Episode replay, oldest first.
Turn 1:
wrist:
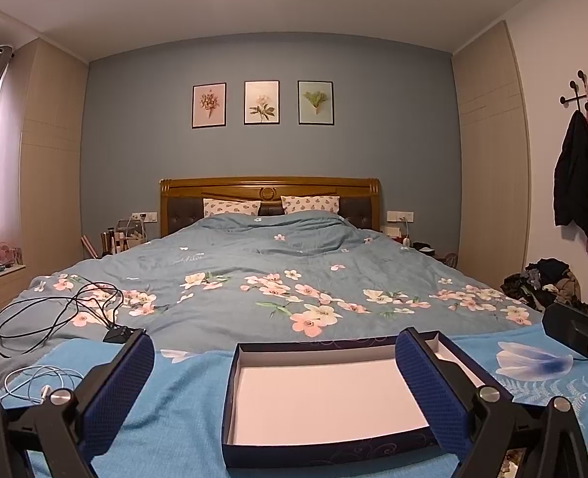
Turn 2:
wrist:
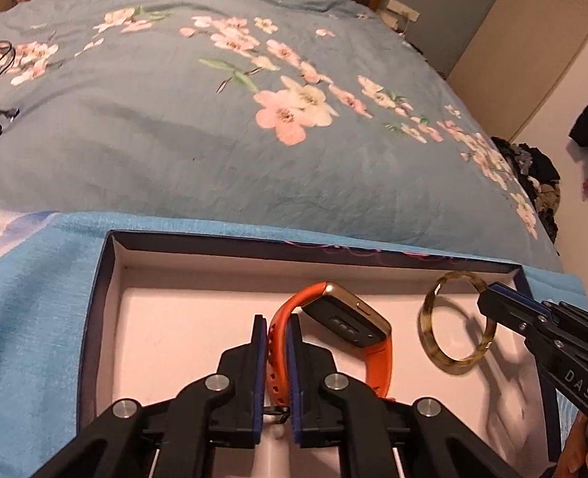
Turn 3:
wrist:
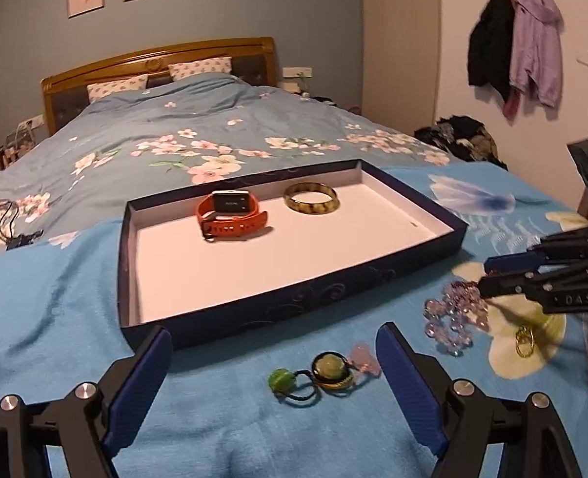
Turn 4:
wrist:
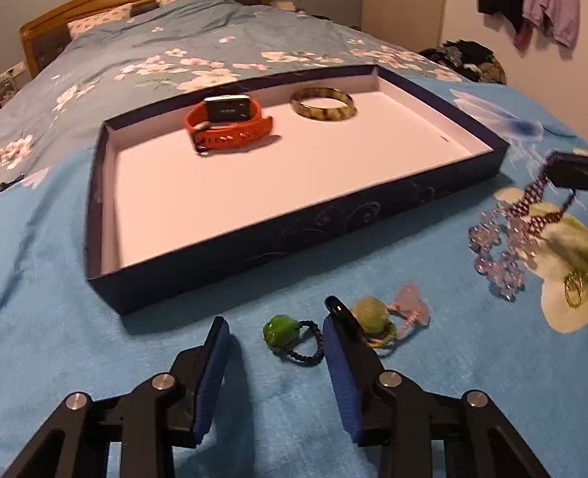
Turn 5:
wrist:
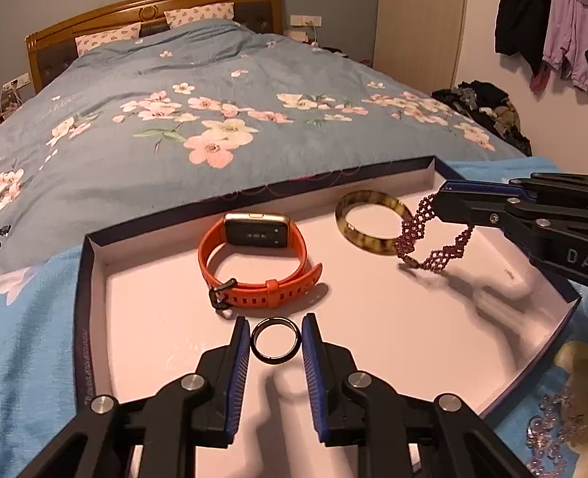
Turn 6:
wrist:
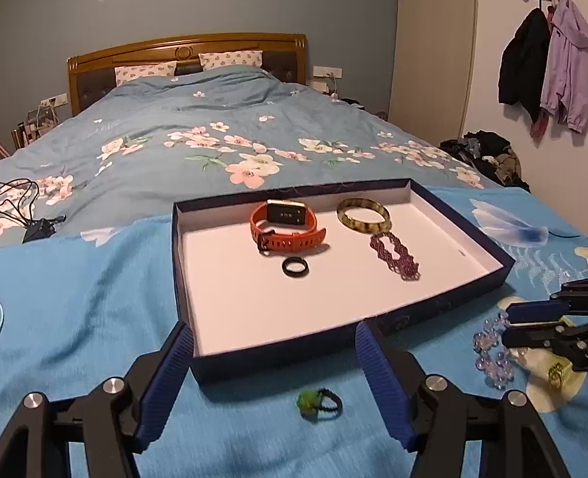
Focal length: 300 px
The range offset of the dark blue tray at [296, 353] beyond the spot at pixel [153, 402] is 0.3 feet.
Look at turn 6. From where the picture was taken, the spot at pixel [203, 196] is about 1.6 feet away.
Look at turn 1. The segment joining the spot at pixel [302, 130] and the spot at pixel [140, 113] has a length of 4.8 feet.
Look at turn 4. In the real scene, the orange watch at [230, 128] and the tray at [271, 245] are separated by 0.4 feet, point to point.
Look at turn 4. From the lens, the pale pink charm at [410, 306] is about 0.4 feet away.
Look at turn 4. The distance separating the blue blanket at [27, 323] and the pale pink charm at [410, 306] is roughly 0.7 feet.
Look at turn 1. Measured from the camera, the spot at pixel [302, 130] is 7.7 feet away.
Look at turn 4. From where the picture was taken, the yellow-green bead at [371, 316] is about 0.4 feet away.
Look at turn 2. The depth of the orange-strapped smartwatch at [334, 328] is 0.4 feet.
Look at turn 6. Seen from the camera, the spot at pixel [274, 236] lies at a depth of 0.9 feet.
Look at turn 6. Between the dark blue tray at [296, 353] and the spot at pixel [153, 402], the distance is 0.4 feet.
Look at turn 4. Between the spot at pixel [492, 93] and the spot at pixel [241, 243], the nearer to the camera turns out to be the spot at pixel [241, 243].
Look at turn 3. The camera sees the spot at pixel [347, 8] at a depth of 6.6 feet.
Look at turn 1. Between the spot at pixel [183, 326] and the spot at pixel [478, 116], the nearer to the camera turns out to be the spot at pixel [183, 326].
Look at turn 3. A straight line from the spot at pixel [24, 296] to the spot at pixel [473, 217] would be 1.6 feet long.
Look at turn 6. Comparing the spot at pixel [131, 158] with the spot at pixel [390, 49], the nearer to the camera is the spot at pixel [131, 158].
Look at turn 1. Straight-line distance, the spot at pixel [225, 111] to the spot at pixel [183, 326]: 7.1 feet.
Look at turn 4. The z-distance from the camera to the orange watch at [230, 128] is 0.7 feet.
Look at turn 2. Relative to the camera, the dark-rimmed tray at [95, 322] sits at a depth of 0.3 feet.
